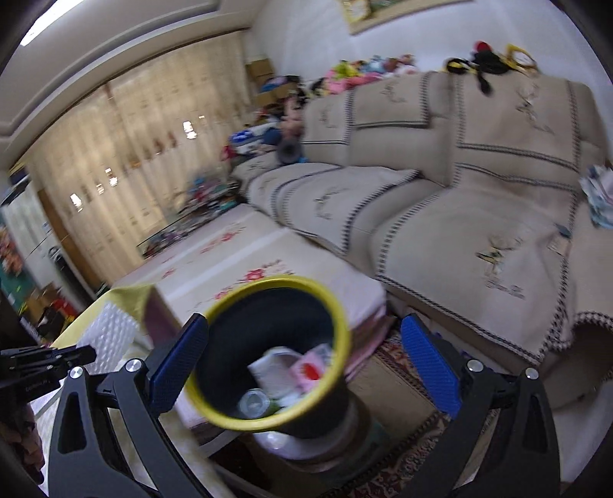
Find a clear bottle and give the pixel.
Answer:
(253, 400)

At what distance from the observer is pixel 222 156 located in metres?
2.578

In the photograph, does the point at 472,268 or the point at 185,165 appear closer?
the point at 472,268

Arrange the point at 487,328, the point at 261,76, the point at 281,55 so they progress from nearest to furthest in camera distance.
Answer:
the point at 487,328 → the point at 281,55 → the point at 261,76

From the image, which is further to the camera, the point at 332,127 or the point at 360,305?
the point at 332,127

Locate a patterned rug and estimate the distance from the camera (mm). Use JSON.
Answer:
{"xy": [406, 441], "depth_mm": 546}

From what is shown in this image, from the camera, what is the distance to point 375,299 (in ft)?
2.916

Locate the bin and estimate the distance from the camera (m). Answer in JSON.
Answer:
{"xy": [341, 326], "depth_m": 0.265}

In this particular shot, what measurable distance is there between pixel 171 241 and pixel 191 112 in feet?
5.063

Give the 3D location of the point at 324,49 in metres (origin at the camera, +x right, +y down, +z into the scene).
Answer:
(0.176, -1.757, 1.489)

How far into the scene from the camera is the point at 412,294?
0.680m

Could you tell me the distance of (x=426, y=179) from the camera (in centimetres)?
104.1

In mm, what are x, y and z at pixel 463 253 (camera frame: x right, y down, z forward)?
(443, 5, 548)

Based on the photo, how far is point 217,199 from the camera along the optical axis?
244.9 cm

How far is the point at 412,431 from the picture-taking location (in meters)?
0.570

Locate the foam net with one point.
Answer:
(107, 333)

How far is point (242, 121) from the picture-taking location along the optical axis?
252.1 centimetres

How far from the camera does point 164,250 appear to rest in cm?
223.5

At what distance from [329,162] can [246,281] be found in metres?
1.124

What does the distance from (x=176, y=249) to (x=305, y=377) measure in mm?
2185

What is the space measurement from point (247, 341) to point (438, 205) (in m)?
0.765
